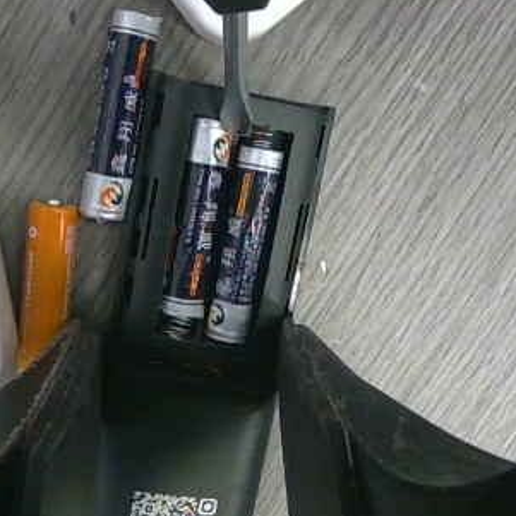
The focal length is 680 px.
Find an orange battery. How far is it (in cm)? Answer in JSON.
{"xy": [50, 244], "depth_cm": 14.1}
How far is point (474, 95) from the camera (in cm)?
15.3
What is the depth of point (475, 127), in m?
0.15
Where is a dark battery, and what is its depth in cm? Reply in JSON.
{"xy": [191, 258], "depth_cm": 13.9}
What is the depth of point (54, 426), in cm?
8.9
